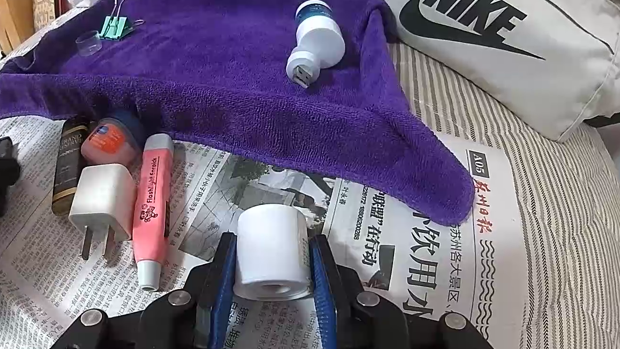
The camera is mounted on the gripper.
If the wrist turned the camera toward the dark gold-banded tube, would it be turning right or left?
left

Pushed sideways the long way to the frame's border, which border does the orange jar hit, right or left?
right

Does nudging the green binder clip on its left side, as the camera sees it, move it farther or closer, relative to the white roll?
closer

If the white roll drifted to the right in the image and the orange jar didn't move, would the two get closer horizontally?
no

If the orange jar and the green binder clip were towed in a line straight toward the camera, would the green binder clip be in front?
no

